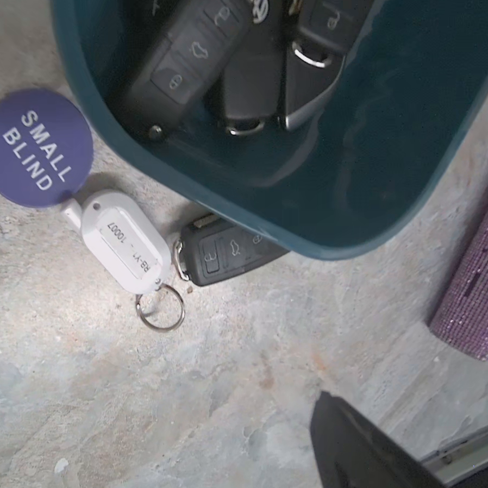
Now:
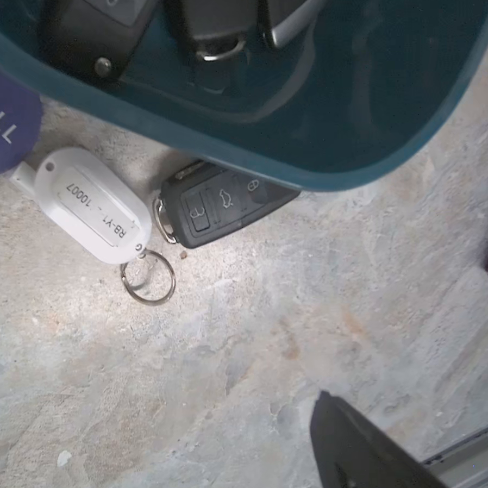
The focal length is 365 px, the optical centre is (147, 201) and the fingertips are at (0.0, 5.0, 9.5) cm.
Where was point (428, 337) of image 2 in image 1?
[378, 378]
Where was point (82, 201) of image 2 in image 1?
[119, 238]
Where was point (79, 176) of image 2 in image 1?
[118, 217]
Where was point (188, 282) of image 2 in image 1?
[190, 314]
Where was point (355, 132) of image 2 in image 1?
[338, 210]
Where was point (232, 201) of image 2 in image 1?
[239, 251]
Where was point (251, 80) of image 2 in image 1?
[264, 153]
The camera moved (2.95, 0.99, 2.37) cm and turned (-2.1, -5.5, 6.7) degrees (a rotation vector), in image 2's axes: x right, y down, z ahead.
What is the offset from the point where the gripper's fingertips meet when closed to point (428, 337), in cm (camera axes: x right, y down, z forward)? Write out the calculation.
Match in image 1: (378, 378)
Lens distortion: small, but non-square pixels can throw off triangulation
Depth ~ 24.0 cm
Right of the camera ~ 18.6 cm
Down from the camera ~ 8.3 cm
Offset = (right, down, depth) - fingertips = (18.6, 8.3, 24.0) - (0.0, 5.0, 9.5) = (18.6, 3.3, 14.5) cm
Is that point where the fingertips would close? no
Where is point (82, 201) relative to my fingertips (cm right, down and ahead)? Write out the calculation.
Match in image 1: (119, 238)
Lens distortion: small
Without the rotation = (119, 238) rotated by (2.1, 5.5, -6.7) degrees = (158, 225)
Disparity in x = 158 - 82 = 76 px
Pixels from centre = 158 - 147 = 11 px
Depth = (focal length * move right - pixels from centre * move ahead) / disparity = (365 * 2.95 - 11 * 2.37) / 76 = (1076.75 - 26.07) / 76 = 1050.68 / 76 = 13.8 cm
Right of the camera = (x - centre x) * depth / focal length = (82 - 147) * 13.8 / 365 = -2.5 cm
Down from the camera = (y - centre y) * depth / focal length = (201 - 201) * 13.8 / 365 = 0.0 cm
Offset = (right, down, depth) - fingertips = (-2.5, 0.0, 13.8) - (0.0, 5.0, 9.5) = (-2.5, -5.0, 4.3) cm
Is that point where the fingertips would close? no
